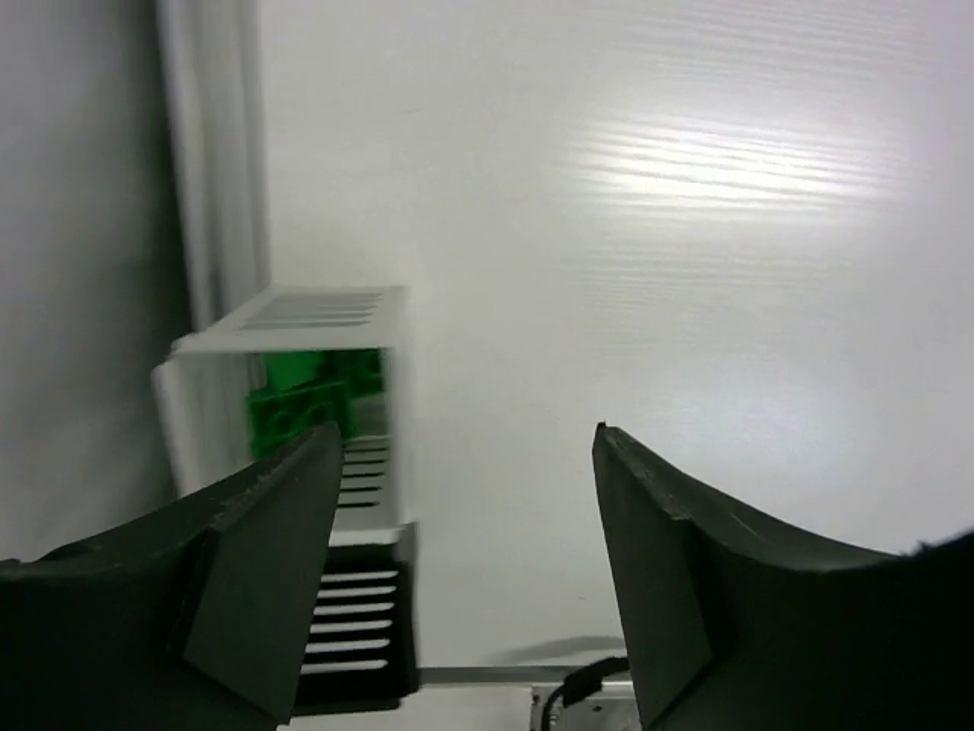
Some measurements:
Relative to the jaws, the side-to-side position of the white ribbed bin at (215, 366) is 4 inches to the left.
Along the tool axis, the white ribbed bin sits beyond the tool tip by 3 inches.
